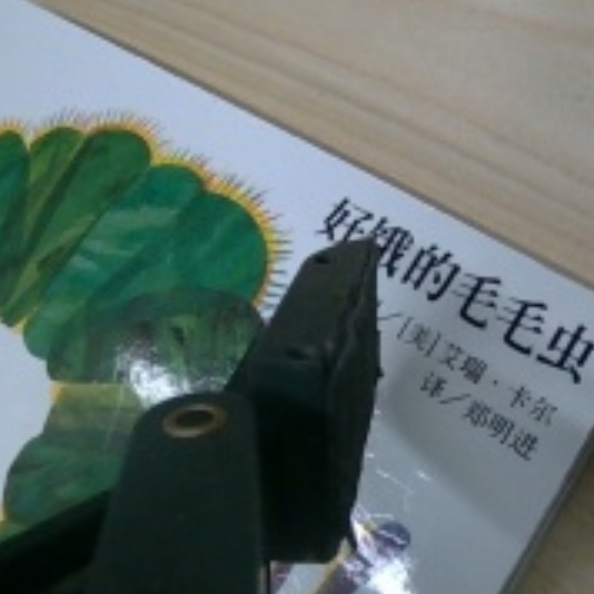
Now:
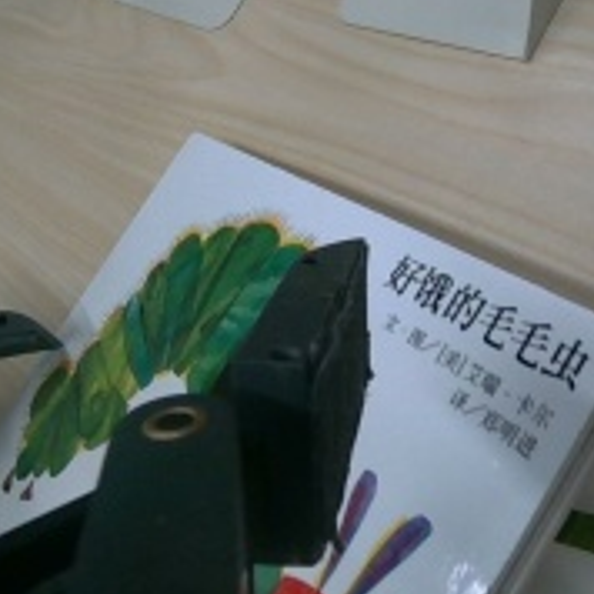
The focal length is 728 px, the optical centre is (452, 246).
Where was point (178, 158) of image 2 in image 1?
out of view
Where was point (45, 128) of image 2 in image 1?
out of view
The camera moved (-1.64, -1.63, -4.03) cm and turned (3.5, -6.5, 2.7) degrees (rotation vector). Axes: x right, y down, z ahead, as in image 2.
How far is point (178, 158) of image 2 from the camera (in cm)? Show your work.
Same point in image 1: out of view, so can't triangulate
Estimated depth ≈ 25.7 cm
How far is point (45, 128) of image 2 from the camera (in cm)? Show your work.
Same point in image 1: out of view, so can't triangulate
Estimated depth ≈ 31.6 cm
